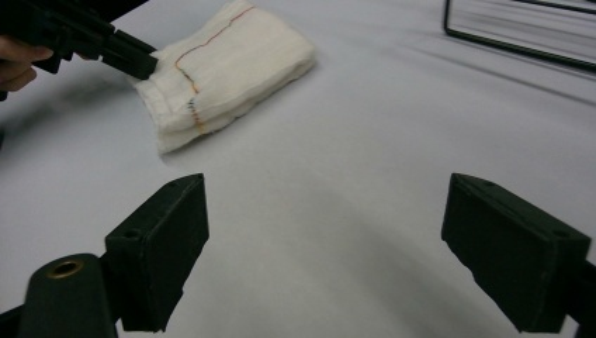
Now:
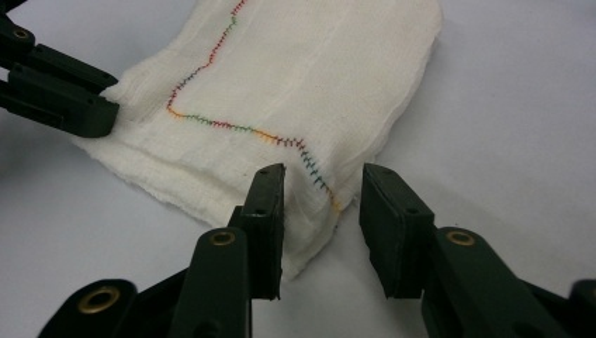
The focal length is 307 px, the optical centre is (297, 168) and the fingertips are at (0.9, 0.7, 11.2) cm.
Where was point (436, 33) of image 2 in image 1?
[300, 59]
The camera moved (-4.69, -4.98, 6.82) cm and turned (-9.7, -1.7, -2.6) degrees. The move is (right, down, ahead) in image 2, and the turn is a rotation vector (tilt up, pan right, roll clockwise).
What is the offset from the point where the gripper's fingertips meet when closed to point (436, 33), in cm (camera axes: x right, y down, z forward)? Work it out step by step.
Same point in image 1: (300, 59)
Lens distortion: small
With the camera's turn undone = (300, 59) rotated by (9.7, 1.7, 2.6) degrees = (316, -4)
Disparity in x = 316 − 436 = -120 px
Pixels from centre = 316 − 297 = 19 px
Depth = (focal length × move right − pixels from centre × move ahead) / disparity = (307 × (-4.69) − 19 × 6.82) / (-120) = (-1439.83 − 129.58) / (-120) = -1569.41 / (-120) = 13.1 cm
Right of the camera = (x − centre x) × depth / focal length = (436 − 297) × 13.1 / 307 = 5.9 cm
Down from the camera = (y − centre y) × depth / focal length = (33 − 168) × 13.1 / 307 = -5.8 cm
Offset = (right, down, depth) − fingertips = (5.9, -5.8, 13.1) − (0.9, 0.7, 11.2) = (5.0, -6.5, 1.9) cm
Would closing now pinch that exact spot? no
